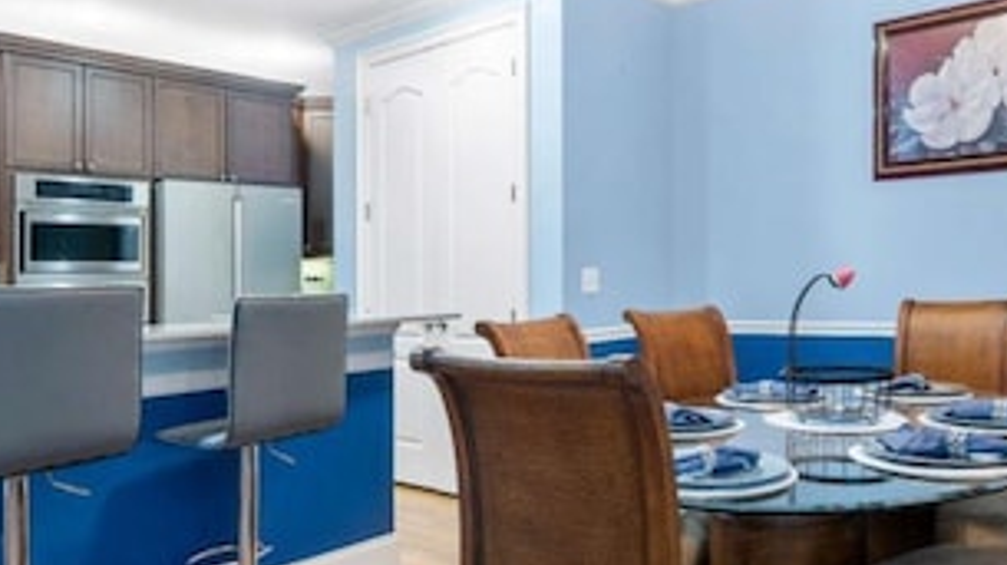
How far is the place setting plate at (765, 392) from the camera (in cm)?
238.9
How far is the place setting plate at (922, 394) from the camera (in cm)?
238.7
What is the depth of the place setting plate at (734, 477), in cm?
147.6
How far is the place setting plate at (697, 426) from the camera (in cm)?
195.4
